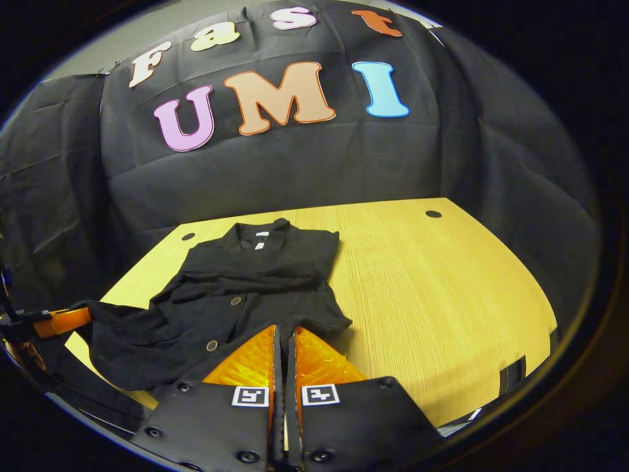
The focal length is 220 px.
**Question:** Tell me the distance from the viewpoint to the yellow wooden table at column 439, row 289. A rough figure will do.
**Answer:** approximately 0.36 metres

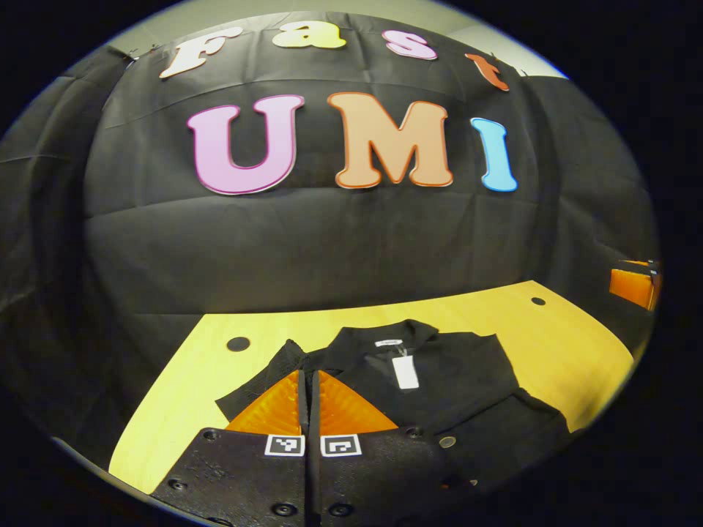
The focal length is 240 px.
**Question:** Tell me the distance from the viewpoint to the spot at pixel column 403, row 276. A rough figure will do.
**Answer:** approximately 0.62 metres

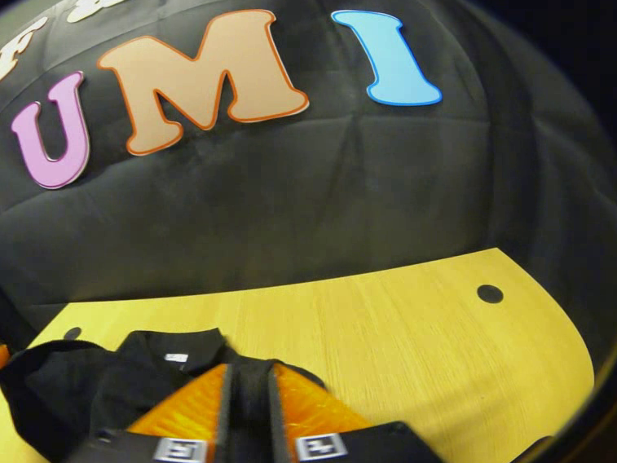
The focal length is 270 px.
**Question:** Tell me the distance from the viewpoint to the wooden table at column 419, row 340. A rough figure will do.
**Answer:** approximately 0.35 metres

